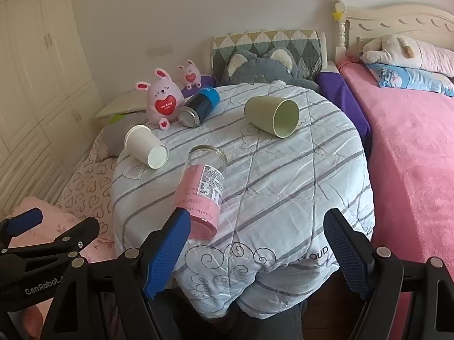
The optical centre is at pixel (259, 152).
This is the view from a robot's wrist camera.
What translation vector, in inches, points from the camera to the green cup? Axes: x right, y down, z forward.
(0.5, -3.3, 15.7)
